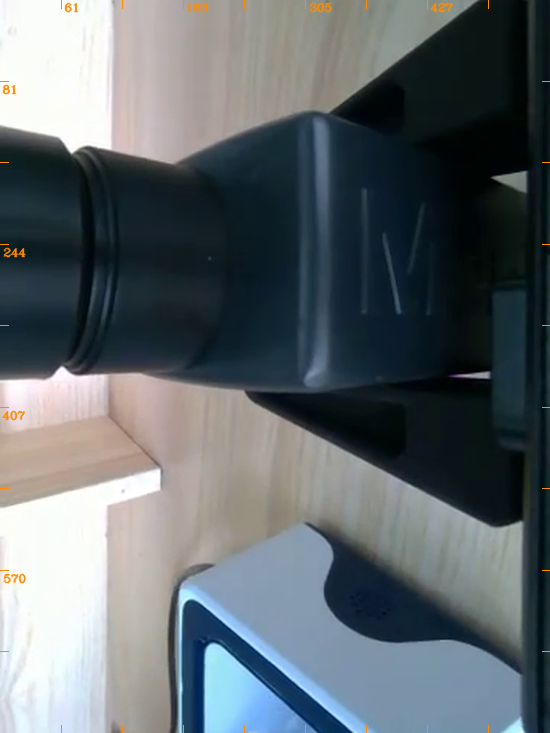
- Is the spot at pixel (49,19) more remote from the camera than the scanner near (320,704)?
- Yes
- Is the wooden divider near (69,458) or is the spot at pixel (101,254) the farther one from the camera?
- The wooden divider near (69,458)
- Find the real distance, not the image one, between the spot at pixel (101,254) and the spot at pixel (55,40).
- 327 millimetres
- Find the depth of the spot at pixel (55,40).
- 298 millimetres
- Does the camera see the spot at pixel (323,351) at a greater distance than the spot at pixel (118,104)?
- No
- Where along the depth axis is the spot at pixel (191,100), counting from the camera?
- 267 millimetres
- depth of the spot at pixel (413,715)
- 140 millimetres
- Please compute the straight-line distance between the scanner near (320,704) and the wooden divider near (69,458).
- 257 millimetres
